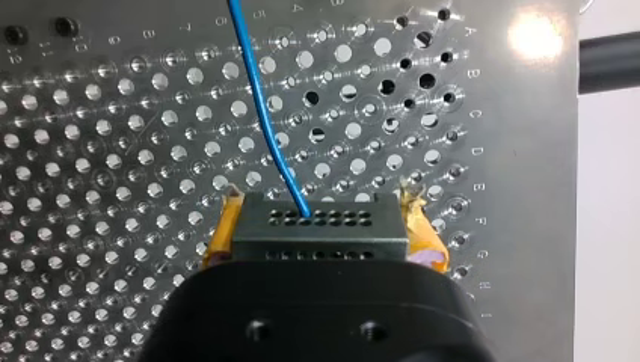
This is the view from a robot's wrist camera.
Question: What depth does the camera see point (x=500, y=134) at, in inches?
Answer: Estimated at 10.1 inches.

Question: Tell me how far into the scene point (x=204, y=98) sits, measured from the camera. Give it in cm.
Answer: 25.2 centimetres from the camera.

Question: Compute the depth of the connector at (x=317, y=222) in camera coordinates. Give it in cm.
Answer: It's roughly 11.2 centimetres from the lens.

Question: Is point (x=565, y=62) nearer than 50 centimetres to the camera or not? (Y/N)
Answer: Y

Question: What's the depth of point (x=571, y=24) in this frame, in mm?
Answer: Around 233 millimetres.

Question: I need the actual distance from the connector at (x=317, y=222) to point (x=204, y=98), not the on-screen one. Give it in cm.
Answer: Around 16.5 centimetres, point to point.

